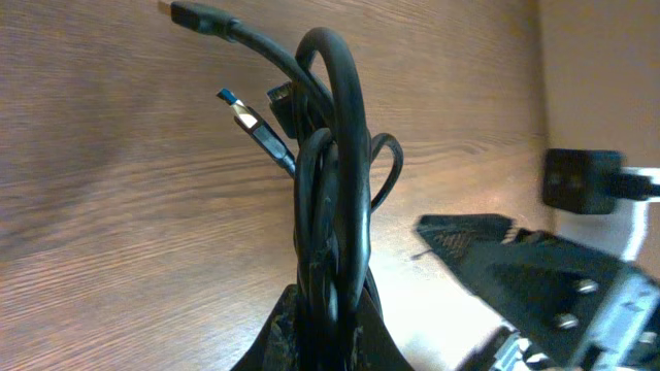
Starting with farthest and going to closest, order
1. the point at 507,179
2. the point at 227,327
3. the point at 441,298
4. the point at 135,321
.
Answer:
1. the point at 507,179
2. the point at 441,298
3. the point at 227,327
4. the point at 135,321

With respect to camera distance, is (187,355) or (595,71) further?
(595,71)

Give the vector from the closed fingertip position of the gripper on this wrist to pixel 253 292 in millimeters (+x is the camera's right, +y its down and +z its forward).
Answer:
(-60, 50, 168)

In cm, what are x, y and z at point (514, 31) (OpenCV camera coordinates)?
(36.4, -30.7, 65.8)

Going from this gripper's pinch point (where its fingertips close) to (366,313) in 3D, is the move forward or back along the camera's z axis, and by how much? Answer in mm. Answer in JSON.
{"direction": "back", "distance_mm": 21}

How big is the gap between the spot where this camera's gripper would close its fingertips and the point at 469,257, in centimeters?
12.0

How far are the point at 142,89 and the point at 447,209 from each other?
0.391 meters

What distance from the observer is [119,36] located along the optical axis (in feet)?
0.671

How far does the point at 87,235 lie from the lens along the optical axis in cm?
19.2

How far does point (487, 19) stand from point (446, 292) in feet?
1.524

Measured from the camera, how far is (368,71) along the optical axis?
0.360 metres

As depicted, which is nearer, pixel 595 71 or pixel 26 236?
pixel 26 236

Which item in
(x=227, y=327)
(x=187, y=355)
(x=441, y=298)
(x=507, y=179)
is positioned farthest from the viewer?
(x=507, y=179)

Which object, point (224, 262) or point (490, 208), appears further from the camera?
point (490, 208)

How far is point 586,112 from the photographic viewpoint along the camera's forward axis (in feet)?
2.430

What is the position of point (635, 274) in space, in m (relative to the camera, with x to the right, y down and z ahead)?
(0.164, 0.048, 0.178)

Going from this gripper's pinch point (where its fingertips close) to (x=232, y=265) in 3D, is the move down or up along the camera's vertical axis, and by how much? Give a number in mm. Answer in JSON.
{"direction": "down", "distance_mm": 26}

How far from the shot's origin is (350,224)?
0.240ft

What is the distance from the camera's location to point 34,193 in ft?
0.580

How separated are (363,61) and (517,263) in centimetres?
25.5

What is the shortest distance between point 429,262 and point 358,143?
0.396 meters

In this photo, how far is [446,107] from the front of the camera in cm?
47.0

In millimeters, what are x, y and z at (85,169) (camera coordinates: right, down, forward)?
(-142, -10, 192)

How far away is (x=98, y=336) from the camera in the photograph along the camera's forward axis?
0.637 feet

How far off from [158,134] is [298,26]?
15.8cm

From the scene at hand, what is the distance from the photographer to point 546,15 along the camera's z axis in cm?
75.9

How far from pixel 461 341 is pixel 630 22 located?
716 millimetres
